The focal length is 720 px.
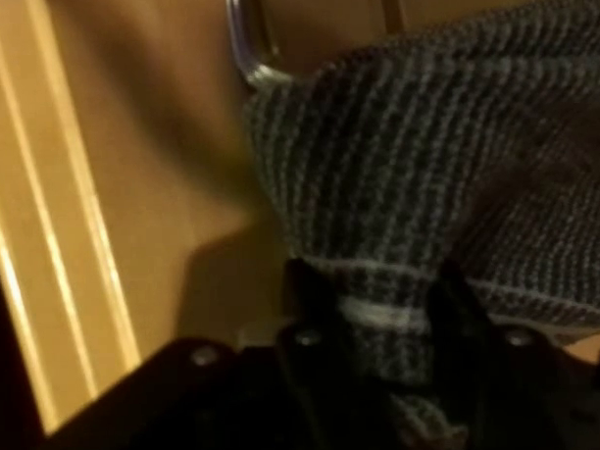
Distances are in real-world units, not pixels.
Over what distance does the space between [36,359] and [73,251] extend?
0.025 metres

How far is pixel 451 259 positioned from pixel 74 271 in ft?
0.281

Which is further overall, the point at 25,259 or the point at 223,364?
the point at 25,259

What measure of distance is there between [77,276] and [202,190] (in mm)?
39

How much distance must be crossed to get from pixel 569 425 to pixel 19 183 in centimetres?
10.9

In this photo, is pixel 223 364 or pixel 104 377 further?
pixel 104 377

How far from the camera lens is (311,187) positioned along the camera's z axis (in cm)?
15.9

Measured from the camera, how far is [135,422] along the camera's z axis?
3.93 inches

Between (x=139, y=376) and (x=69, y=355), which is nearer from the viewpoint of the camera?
(x=139, y=376)

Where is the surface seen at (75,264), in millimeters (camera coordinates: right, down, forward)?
(-49, 8, 153)

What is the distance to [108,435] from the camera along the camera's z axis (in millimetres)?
97

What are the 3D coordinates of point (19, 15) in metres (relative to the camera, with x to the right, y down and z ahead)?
(-0.057, -0.042, 0.142)

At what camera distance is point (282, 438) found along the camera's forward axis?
0.397 feet

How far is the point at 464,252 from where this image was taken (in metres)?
0.169

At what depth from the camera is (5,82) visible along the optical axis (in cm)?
14.0

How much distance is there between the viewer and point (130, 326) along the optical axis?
16.3 cm

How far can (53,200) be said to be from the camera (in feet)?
0.484
